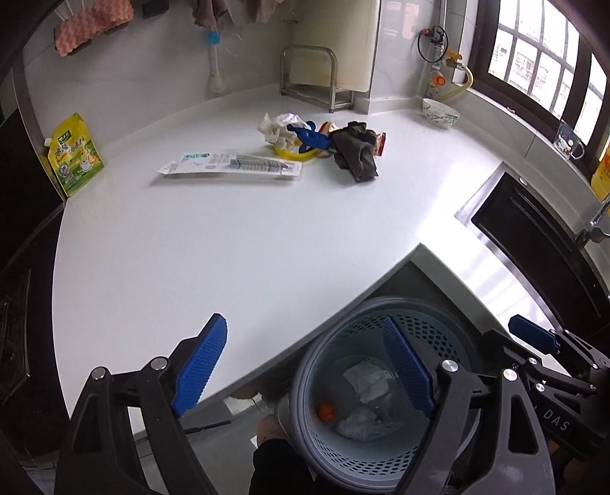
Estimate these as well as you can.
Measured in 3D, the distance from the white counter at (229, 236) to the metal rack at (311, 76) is 49 cm.
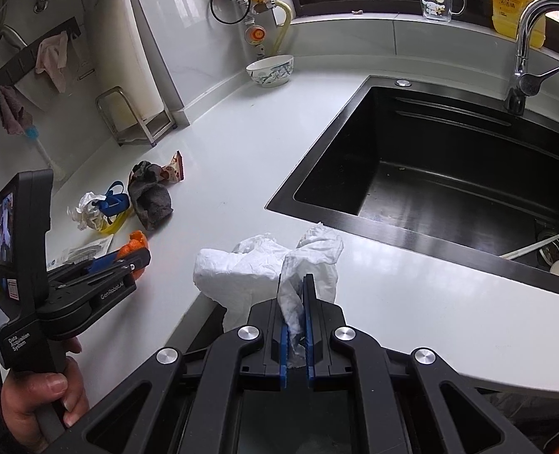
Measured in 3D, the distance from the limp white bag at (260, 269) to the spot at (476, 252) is 20 cm.
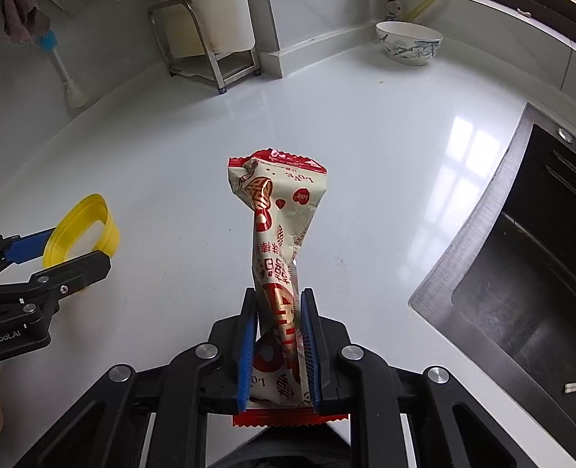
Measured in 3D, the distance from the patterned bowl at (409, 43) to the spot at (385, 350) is 42 cm.
